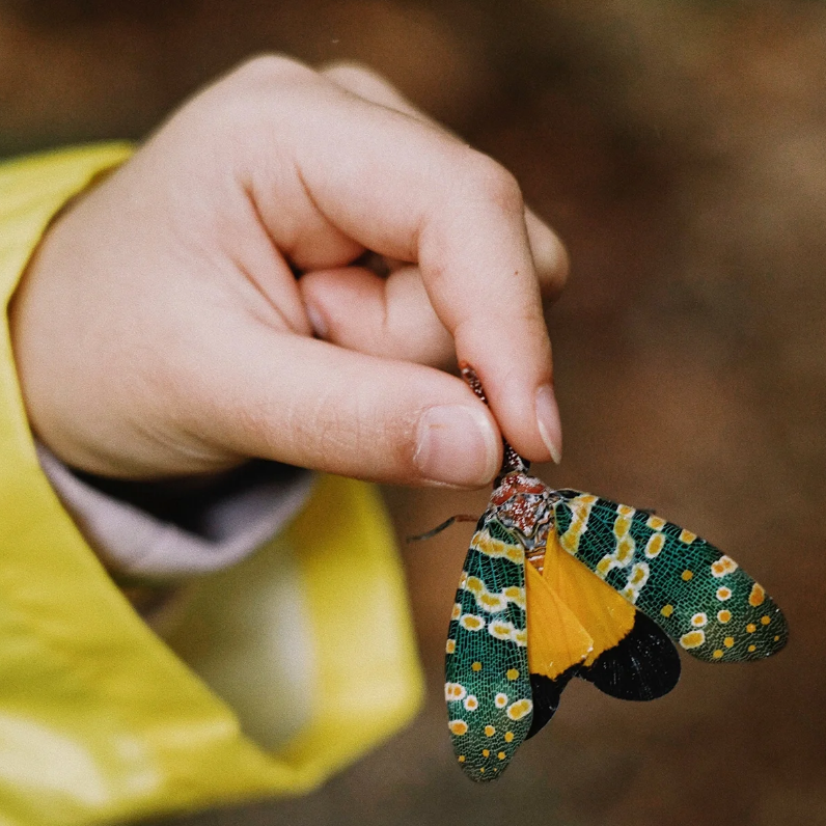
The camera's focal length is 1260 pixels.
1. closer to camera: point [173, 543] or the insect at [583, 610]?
insect at [583, 610]
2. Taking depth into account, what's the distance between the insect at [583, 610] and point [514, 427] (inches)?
1.0
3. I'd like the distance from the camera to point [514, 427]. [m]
0.163
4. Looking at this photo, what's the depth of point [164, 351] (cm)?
17.8
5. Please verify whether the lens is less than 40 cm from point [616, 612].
Yep
